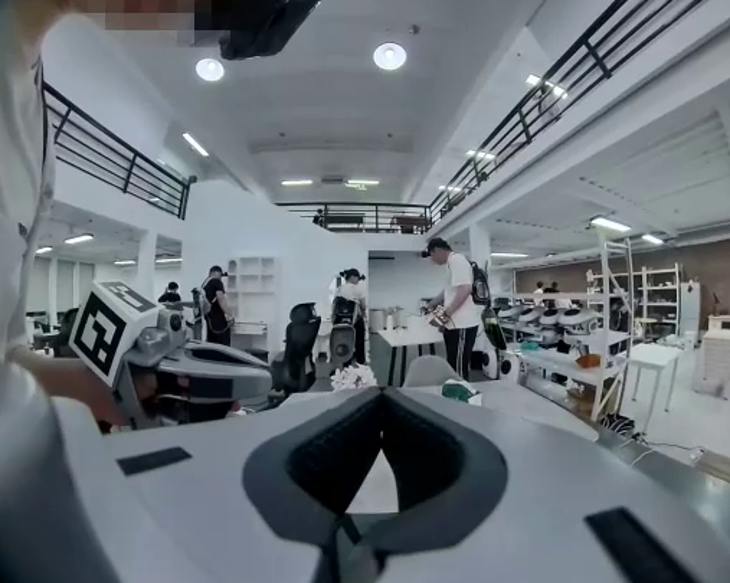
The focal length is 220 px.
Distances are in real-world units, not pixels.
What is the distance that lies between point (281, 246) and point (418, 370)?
11.333ft

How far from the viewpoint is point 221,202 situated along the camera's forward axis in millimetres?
3848

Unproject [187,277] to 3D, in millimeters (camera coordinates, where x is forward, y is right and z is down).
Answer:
(3835, -3628, -256)

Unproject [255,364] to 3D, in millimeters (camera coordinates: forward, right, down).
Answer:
(216, -116, 78)

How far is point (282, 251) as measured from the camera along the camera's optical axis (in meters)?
3.916

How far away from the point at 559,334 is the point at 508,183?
76.65 inches

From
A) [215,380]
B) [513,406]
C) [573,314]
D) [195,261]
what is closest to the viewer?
[215,380]

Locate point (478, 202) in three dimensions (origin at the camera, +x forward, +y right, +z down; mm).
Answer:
(2962, 1768, -1400)

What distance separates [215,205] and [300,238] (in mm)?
2005

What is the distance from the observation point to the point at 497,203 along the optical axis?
8.397 ft

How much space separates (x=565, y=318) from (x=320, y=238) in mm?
3970

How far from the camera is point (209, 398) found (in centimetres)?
16.8

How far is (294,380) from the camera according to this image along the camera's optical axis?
6.233ft

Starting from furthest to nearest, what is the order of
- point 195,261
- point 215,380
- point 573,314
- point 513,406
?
point 195,261, point 573,314, point 513,406, point 215,380

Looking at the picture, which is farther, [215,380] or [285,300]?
[285,300]

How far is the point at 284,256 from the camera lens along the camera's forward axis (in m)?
3.916

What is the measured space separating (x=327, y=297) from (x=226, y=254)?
2.121 meters

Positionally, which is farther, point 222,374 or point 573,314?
point 573,314

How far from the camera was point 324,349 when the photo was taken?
157.93 inches

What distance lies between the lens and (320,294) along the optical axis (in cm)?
404.2

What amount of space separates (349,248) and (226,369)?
160.97 inches

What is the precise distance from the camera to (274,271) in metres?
3.874

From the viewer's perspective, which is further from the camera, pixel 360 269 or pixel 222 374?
pixel 360 269
